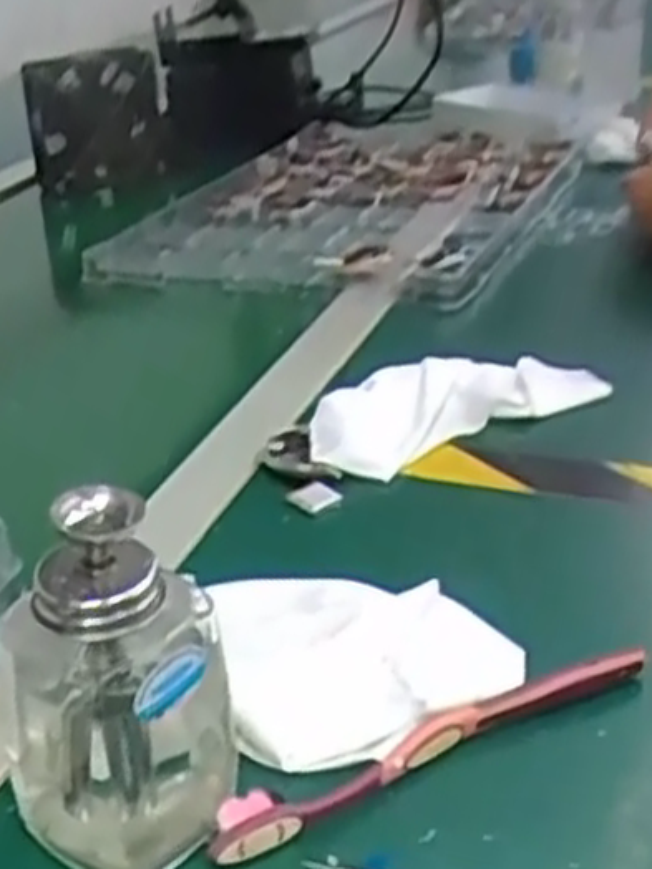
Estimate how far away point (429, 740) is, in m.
0.419
